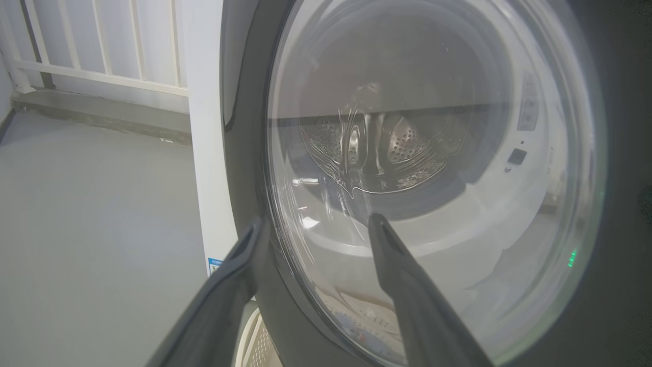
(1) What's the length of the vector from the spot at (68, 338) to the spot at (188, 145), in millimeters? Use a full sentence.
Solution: The segment joining the spot at (68, 338) and the spot at (188, 145) has a length of 855 mm.
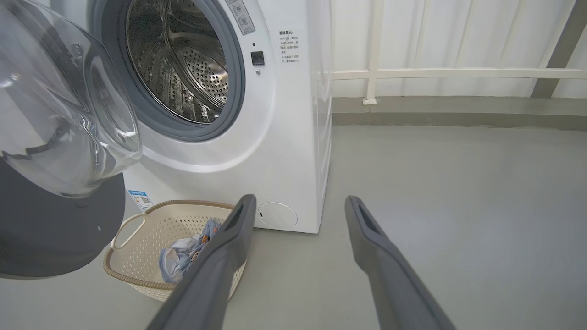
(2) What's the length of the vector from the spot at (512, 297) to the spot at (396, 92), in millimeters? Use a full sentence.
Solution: The segment joining the spot at (512, 297) and the spot at (396, 92) has a length of 1016 mm.
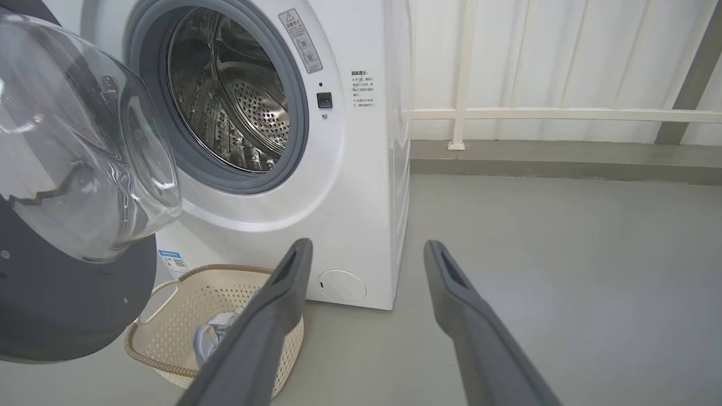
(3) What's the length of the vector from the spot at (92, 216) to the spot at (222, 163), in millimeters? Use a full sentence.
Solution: The segment joining the spot at (92, 216) and the spot at (222, 163) has a length of 318 mm.
